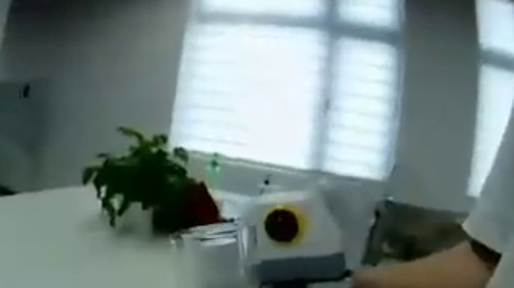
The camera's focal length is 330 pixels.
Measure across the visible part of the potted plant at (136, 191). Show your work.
Actual size: about 32.5 cm
Endpoints: (104, 210), (184, 165)
Size in pixels = sqrt((184 - 104)^2 + (210 - 165)^2) = 92 px
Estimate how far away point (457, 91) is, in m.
2.06
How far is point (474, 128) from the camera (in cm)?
201.9
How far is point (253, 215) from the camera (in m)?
0.23
